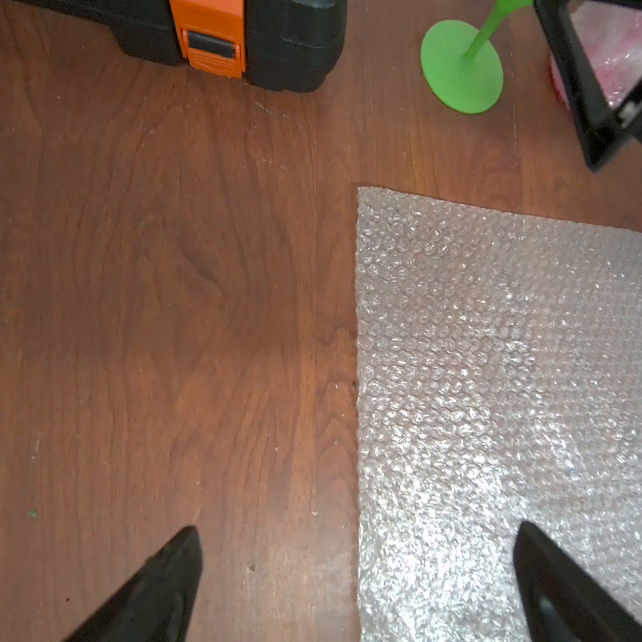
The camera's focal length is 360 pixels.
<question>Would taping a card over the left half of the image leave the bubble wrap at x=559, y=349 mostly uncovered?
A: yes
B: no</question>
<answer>A</answer>
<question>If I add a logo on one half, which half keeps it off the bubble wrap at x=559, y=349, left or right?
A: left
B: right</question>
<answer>A</answer>
